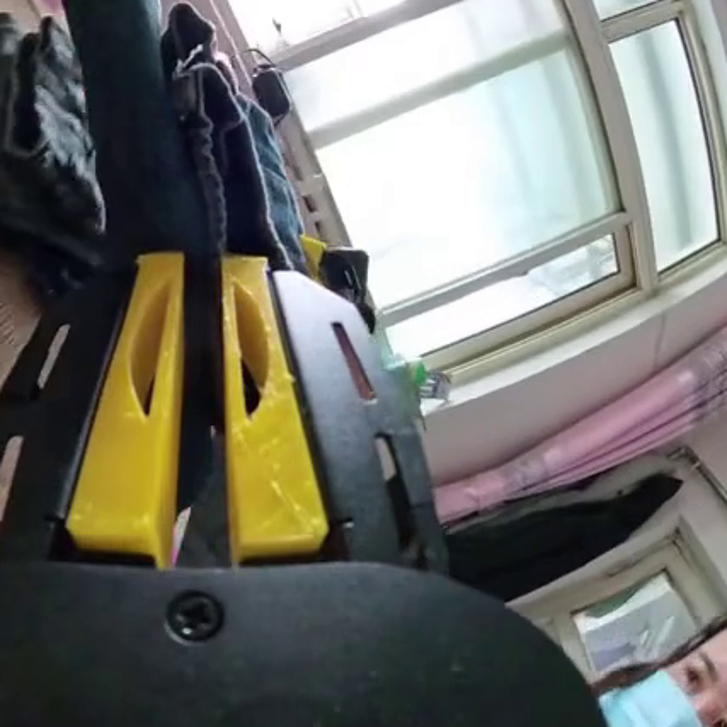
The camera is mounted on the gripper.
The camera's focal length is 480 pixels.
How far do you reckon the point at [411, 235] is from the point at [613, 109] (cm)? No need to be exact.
91 centimetres

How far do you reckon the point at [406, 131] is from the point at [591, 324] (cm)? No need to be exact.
110 centimetres

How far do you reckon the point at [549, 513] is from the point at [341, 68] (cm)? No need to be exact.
187 centimetres

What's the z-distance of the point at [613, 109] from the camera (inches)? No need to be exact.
61 inches

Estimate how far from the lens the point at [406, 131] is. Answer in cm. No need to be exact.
155 centimetres

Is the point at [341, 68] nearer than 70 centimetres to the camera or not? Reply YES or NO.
NO

